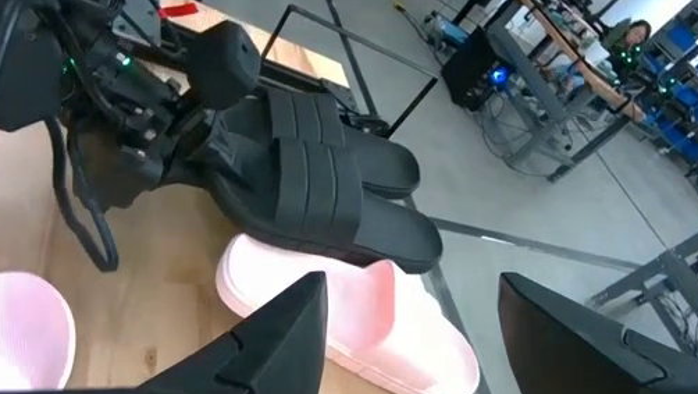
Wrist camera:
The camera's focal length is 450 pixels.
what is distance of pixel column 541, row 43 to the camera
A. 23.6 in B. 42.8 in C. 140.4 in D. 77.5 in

C

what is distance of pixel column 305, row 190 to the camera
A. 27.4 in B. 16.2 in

B

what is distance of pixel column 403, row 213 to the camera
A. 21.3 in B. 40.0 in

A

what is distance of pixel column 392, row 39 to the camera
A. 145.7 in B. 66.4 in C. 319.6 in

A

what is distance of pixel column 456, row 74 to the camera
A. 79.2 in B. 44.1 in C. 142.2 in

C

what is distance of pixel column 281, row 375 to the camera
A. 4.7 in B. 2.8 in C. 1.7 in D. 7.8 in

B

